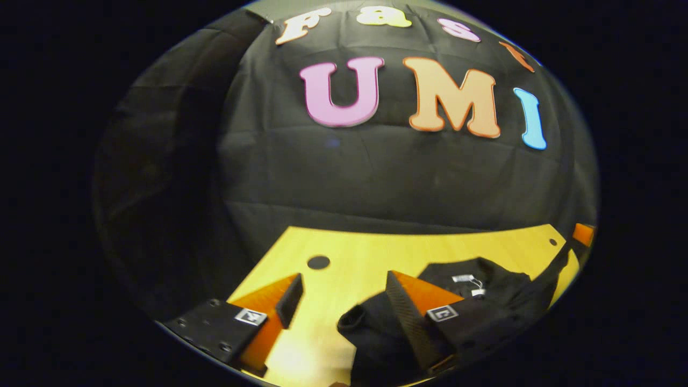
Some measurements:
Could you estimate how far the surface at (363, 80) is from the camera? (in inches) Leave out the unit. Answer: 16.0
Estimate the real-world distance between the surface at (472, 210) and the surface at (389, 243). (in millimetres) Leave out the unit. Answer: 347
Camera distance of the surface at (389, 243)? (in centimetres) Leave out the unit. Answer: 40.2
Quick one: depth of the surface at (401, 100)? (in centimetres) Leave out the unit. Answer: 40.6
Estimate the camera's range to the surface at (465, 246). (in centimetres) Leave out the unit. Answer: 35.9
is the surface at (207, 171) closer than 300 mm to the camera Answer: no
